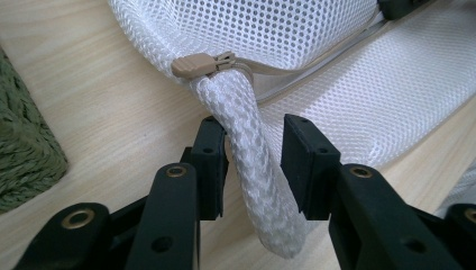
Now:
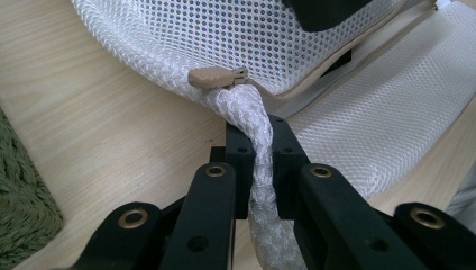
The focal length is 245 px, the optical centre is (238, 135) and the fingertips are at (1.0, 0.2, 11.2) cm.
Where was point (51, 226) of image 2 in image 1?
[56, 167]
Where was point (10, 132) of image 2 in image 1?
[12, 70]
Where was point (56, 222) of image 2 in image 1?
[61, 163]
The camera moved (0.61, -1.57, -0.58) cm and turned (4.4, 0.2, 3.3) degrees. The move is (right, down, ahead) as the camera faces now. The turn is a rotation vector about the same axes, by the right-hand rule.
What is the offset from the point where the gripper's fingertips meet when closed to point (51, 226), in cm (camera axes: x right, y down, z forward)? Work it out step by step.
In image 1: (56, 167)
Lens distortion: small
With the camera's turn undone = (56, 167) rotated by (-4.4, -0.2, -3.3) degrees = (55, 197)
Shift in y = 197 - 226 = -29 px
Pixels from centre = 197 - 135 = 62 px
Depth = (focal length * move down - pixels from centre * move ahead) / shift = (245 * (-1.57) - 62 * (-0.58)) / (-29) = (-384.65 - (-35.96)) / (-29) = -348.69 / (-29) = 12.0 cm
Right of the camera = (x - centre x) * depth / focal length = (51 - 238) * 12.0 / 245 = -9.2 cm
Down from the camera = (y - centre y) * depth / focal length = (226 - 135) * 12.0 / 245 = 4.5 cm
From the fingertips = (right, down, depth) - fingertips = (-9.2, 4.5, 12.0) - (1.0, 0.2, 11.2) = (-10.2, 4.3, 0.8) cm
Between the fingers? no
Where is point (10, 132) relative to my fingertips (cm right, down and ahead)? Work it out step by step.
In image 1: (12, 70)
Lens distortion: small
With the camera's turn undone = (12, 70) rotated by (-4.4, -0.2, -3.3) degrees = (11, 102)
Shift in y = 102 - 132 = -30 px
Pixels from centre = 102 - 135 = -33 px
Depth = (focal length * move down - pixels from centre * move ahead) / shift = (245 * (-1.57) - (-33) * (-0.58)) / (-30) = (-384.65 - 19.14) / (-30) = -403.79 / (-30) = 13.5 cm
Right of the camera = (x - centre x) * depth / focal length = (10 - 238) * 13.5 / 245 = -12.6 cm
Down from the camera = (y - centre y) * depth / focal length = (132 - 135) * 13.5 / 245 = -0.2 cm
From the fingertips = (right, down, depth) - fingertips = (-12.6, -0.2, 13.5) - (1.0, 0.2, 11.2) = (-13.6, -0.4, 2.3) cm
Between the fingers? no
